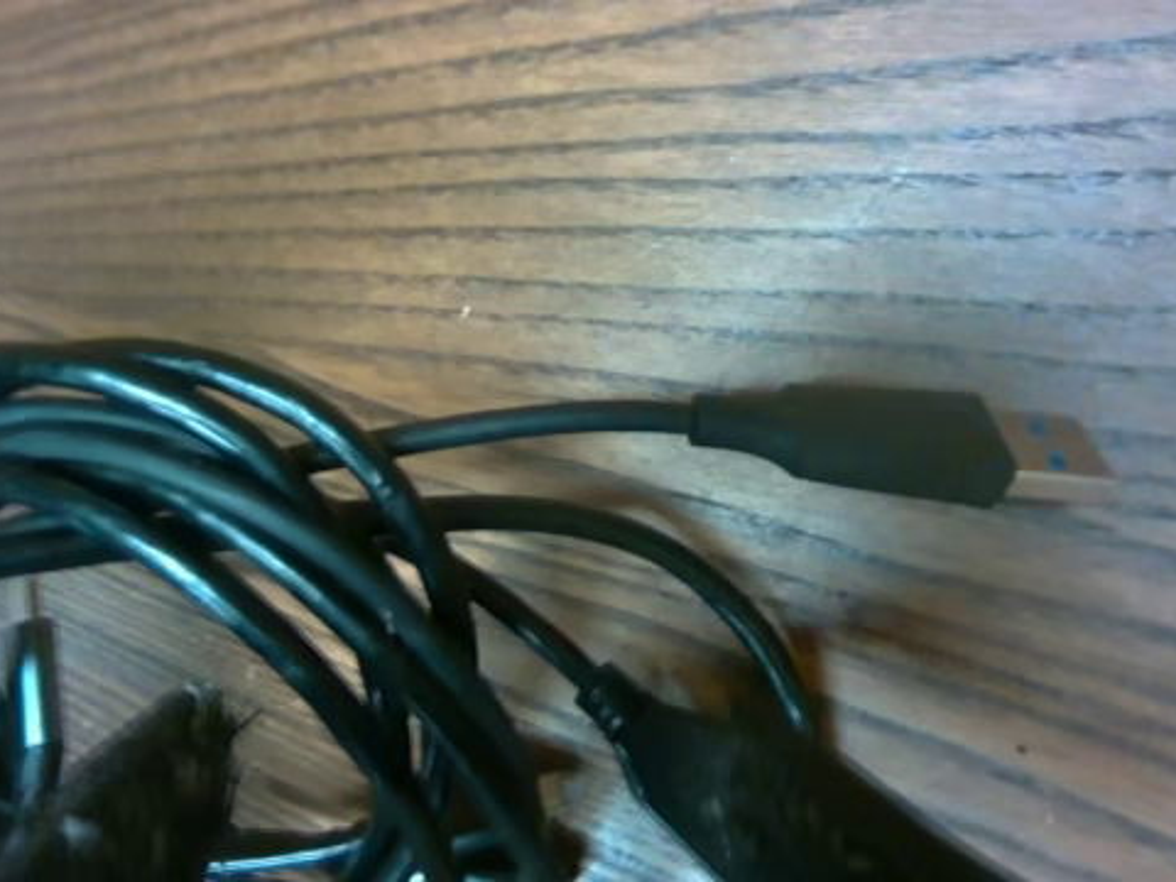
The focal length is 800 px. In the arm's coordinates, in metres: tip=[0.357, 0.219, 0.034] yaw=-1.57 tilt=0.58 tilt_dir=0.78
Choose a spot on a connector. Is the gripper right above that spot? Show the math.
Connector: at (905, 442)
Spot straight below the gripper: (486, 728)
Offset right in the image ≈ 0.045 m
Offset up in the image ≈ 0.034 m
Image right, in the arm's axes = (cos(yaw), sin(yaw)) = (cos(-1.57), sin(-1.57)) = (0.001, -1.000)
Image up, in the arm's axes = (-sin(yaw), cos(yaw)) = (1.000, 0.001)
Move = offset right × image right + offset up × image up = 0.045 × (0.001, -1.000) + 0.034 × (1.000, 0.001) = (0.034, -0.045) m
New position = tip + move = (0.357, 0.219) + (0.034, -0.045) = (0.391, 0.174) m
Length of the move = √(0.034² + (-0.045)²) = 0.056 m
Lined up (within 0.02 m)? 0.056 ≥ 0.02, so no
